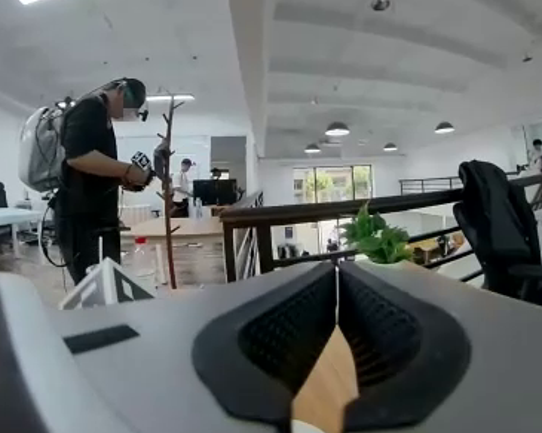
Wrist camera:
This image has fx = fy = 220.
[request] What is the Euclidean distance between pixel x=171, y=6 and pixel x=296, y=20, in feet? Answer in a sentence.
[reply] I get 6.3 feet.
[request] Measure pixel x=303, y=89 to pixel x=355, y=30, straight line. Answer in feet. Tell me briefly.
[reply] Just about 7.1 feet.
[request] Is pixel x=296, y=20 in excess of 13 feet from the lens? Return a boolean.
[reply] False
[request] What depth does the camera see pixel x=171, y=6 at, in feet? Tell me briefly.
[reply] Approximately 8.0 feet.
[request] Where along the depth axis is pixel x=517, y=110, counting from the camera, in feet? Tell me briefly.
[reply] Around 10.5 feet.
[request] does the camera sit more than 5 feet from pixel x=355, y=30
Return a boolean.
[reply] True
[request] Give me the range from the camera to pixel x=385, y=98. Answer in feet. Tell me briefly.
[reply] 16.0 feet from the camera.
